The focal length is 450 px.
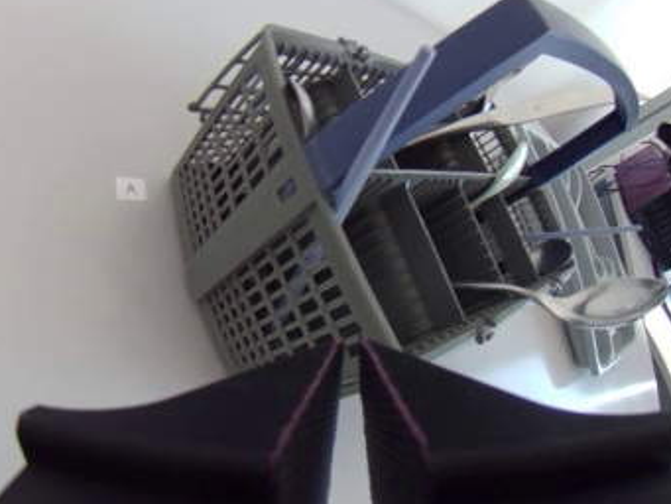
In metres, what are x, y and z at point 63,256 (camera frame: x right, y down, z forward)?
(-0.134, 0.004, 0.192)

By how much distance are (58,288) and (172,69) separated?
18.0 centimetres

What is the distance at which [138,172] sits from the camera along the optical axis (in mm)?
239

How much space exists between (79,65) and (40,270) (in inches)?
5.55

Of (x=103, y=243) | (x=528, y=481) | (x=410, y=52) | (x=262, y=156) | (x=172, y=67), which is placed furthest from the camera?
(x=410, y=52)

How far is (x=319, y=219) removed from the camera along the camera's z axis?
154mm

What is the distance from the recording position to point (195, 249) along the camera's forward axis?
0.22 metres

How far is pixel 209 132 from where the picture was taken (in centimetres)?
20.6

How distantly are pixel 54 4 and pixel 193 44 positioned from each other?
4.64 inches

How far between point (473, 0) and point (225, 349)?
28.88 inches

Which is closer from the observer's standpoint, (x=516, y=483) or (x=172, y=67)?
(x=516, y=483)

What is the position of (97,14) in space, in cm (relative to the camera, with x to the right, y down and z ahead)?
(-17.5, -16.9, 25.7)

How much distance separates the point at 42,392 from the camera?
0.16 metres

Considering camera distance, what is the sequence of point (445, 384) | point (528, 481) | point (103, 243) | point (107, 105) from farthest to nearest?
point (107, 105)
point (103, 243)
point (445, 384)
point (528, 481)

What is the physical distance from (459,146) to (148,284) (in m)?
0.21

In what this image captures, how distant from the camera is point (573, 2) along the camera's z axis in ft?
2.35

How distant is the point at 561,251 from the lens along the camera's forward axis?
0.28m

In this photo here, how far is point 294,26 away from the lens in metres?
0.41

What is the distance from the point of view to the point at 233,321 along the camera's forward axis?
202mm

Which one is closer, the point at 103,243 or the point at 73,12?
the point at 103,243

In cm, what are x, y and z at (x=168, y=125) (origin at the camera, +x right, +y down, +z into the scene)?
(-10.8, -8.1, 26.5)

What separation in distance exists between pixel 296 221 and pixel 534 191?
0.21m

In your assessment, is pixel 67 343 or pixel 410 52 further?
pixel 410 52
